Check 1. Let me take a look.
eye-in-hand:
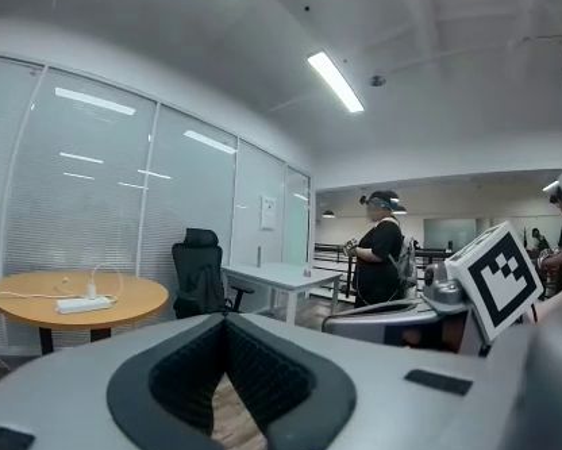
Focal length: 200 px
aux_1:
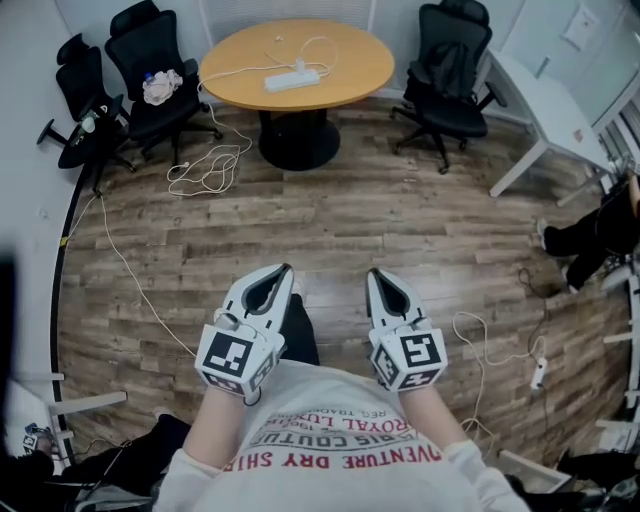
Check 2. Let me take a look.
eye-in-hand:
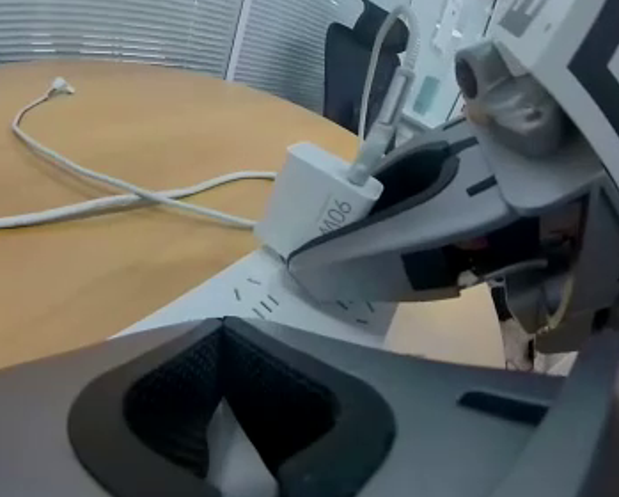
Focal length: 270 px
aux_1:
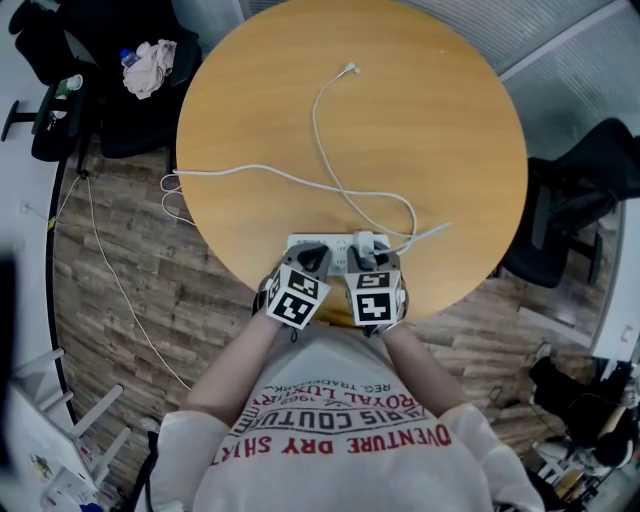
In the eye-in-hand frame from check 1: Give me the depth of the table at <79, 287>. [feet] About 2.4 feet
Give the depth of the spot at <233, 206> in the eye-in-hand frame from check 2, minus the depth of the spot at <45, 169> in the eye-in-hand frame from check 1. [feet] -1.9 feet
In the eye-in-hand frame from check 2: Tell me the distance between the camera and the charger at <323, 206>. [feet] About 0.4 feet
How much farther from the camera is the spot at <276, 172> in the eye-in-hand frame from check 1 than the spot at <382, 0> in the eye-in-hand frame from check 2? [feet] 6.9 feet
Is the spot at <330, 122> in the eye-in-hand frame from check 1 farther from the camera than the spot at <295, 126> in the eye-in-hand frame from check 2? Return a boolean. True
